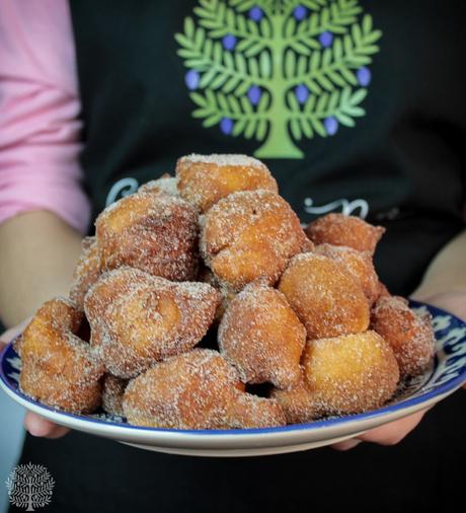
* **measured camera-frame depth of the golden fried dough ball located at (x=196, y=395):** 20.7 inches
